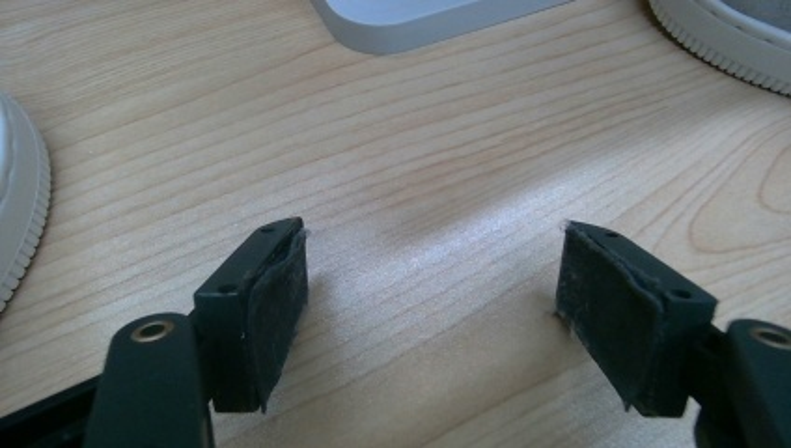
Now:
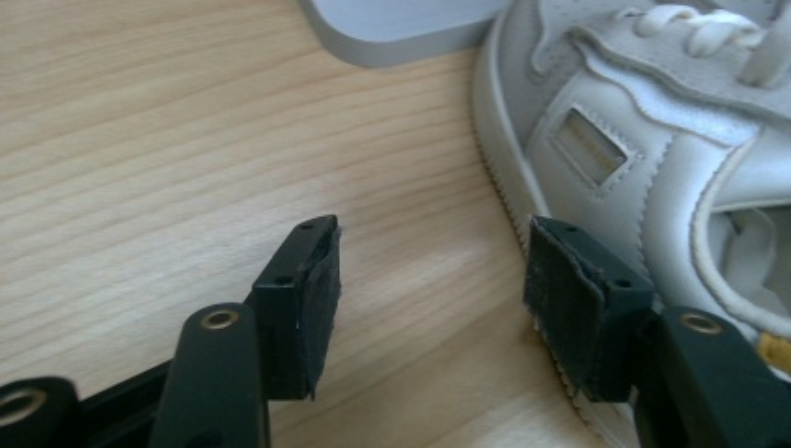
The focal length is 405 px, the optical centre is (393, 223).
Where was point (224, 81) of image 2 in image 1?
[241, 78]
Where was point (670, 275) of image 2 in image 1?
moved
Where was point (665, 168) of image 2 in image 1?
moved
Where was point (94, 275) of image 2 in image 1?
[109, 259]
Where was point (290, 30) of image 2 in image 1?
[304, 30]
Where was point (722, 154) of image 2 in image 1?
moved
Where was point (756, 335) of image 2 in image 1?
out of view
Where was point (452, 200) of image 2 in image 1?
[472, 172]
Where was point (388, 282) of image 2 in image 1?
[402, 257]
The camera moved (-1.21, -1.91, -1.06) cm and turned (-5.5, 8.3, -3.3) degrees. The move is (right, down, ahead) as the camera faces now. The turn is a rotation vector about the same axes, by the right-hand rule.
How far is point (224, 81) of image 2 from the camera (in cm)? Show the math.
Same point in image 1: (241, 78)
Lens distortion: small
Without the rotation = (241, 78) rotated by (5.5, -8.3, 3.3) degrees = (172, 9)
Shift in y = 9 - 81 = -72 px
Pixels from centre = 9 - 223 = -214 px
Depth = (focal length * move down - pixels from centre * move ahead) / shift = (405 * (-1.91) - (-214) * (-1.06)) / (-72) = (-773.55 - 226.84) / (-72) = -1000.39 / (-72) = 13.9 cm
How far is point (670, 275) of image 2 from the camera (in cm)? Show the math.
Same point in image 1: it moved, so can't triangulate
Depth ≈ 7.4 cm
